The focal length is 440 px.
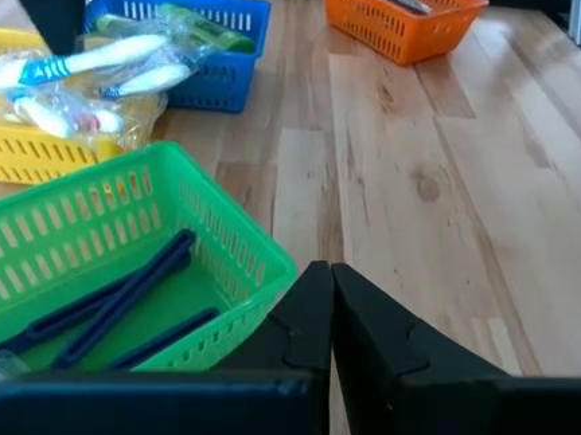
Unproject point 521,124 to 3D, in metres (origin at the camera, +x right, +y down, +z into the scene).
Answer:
(0.209, -0.085, 0.392)

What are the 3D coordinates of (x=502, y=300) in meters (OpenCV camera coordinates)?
(0.123, 0.048, 0.253)

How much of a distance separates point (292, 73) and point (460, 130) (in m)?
0.164

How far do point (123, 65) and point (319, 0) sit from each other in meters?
0.389

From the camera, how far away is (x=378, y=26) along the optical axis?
44.3cm

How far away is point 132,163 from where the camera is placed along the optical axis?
0.734 ft

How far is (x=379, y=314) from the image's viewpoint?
0.249ft

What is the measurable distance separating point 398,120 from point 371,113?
0.024 meters

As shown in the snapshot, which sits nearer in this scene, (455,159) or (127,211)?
(127,211)

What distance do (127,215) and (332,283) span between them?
0.176m

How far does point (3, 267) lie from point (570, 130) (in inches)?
17.55

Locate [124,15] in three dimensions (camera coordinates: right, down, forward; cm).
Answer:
(-15.2, -18.5, 39.5)

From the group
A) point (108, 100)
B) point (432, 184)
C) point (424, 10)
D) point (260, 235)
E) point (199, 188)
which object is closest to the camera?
point (260, 235)

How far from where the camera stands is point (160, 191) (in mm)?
242

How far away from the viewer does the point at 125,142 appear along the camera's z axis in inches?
9.09

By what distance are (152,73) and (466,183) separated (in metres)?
0.231

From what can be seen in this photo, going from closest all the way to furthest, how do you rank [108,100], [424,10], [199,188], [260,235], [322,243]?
[260,235], [199,188], [108,100], [322,243], [424,10]

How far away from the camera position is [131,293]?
0.217m

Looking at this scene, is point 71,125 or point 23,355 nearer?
point 23,355

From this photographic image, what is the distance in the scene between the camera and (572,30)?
55.0 cm

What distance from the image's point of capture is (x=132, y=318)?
0.220m

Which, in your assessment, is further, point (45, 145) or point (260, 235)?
point (45, 145)

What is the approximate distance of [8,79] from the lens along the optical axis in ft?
0.844
